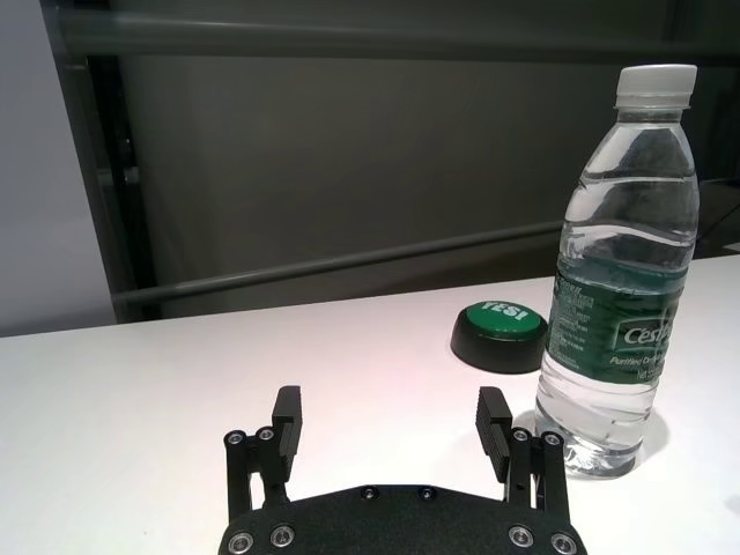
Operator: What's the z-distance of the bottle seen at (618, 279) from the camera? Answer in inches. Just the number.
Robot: 9.0
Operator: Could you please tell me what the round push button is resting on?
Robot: The round push button is resting on the white tabletop.
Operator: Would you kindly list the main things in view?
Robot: A water bottle, a green and black button, a white table and a black gripper.
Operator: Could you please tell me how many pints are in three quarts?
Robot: There are six pints in three quarts.
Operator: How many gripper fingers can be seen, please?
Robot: Two fingers.
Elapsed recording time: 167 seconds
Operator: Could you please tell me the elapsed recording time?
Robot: 167 seconds.
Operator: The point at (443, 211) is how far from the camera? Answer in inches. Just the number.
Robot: 43.9
